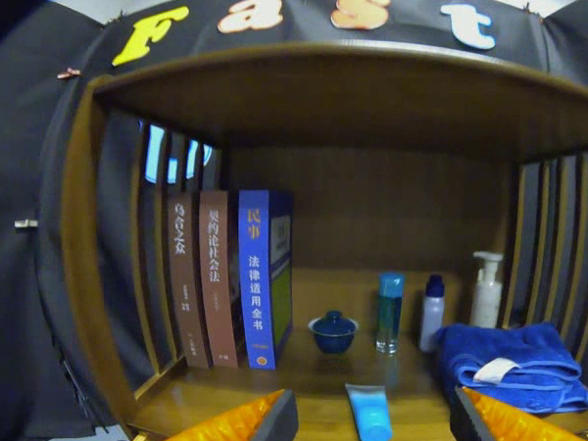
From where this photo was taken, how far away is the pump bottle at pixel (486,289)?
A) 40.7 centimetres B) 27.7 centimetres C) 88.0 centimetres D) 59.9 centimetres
A)
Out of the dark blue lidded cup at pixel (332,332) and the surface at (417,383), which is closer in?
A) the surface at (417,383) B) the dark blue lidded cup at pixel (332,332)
A)
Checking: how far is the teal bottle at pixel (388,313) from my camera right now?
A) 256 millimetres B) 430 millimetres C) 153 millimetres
B)
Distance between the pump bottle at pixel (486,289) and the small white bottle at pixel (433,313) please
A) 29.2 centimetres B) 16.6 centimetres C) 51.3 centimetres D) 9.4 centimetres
D)
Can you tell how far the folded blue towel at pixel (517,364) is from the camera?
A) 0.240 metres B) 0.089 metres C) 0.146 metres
A)
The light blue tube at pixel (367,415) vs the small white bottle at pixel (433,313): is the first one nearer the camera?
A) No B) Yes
B)
